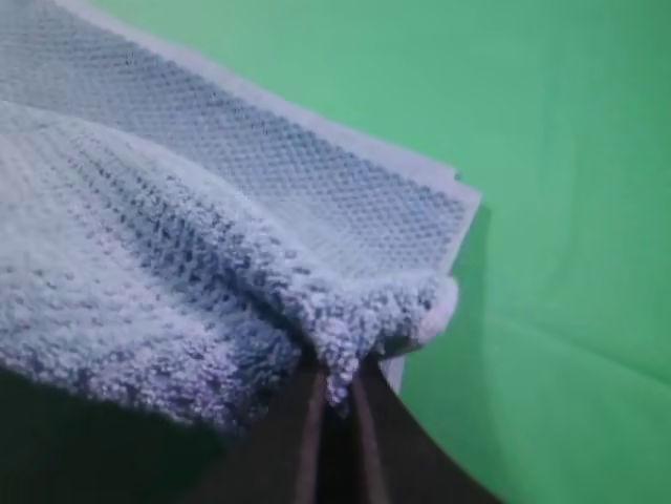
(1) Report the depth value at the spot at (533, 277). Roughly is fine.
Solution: 15 inches
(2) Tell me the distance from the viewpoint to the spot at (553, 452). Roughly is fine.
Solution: 13 inches
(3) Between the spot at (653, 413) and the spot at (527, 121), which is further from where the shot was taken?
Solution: the spot at (527, 121)
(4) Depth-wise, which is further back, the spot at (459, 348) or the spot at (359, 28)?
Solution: the spot at (359, 28)
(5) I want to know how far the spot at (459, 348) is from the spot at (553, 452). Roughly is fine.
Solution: 3 inches
